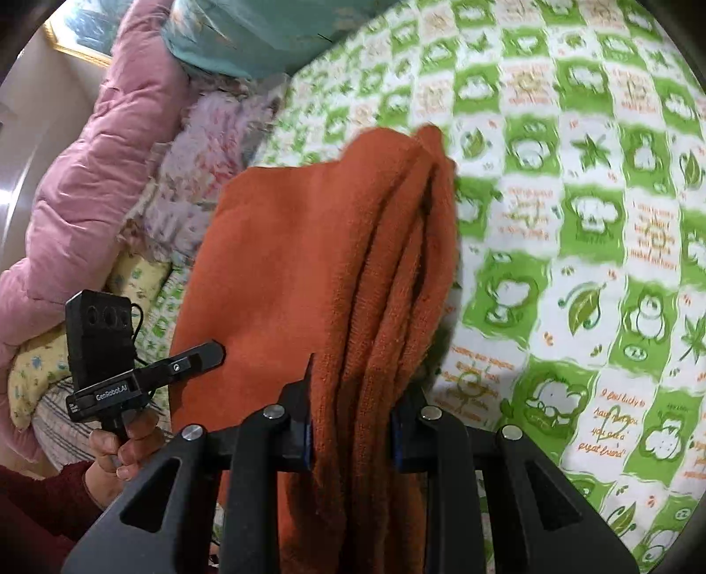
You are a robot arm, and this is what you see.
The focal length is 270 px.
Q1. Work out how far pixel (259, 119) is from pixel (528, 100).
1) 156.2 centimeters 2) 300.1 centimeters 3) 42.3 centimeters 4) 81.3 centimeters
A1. 3)

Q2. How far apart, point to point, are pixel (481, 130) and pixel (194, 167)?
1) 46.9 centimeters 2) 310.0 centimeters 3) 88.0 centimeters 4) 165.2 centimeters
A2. 1)

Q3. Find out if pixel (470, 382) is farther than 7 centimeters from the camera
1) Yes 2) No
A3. 1)

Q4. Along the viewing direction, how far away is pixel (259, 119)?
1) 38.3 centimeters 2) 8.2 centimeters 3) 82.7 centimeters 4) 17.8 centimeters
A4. 1)

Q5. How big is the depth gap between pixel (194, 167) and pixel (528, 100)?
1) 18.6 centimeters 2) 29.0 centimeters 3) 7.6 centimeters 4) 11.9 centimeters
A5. 2)

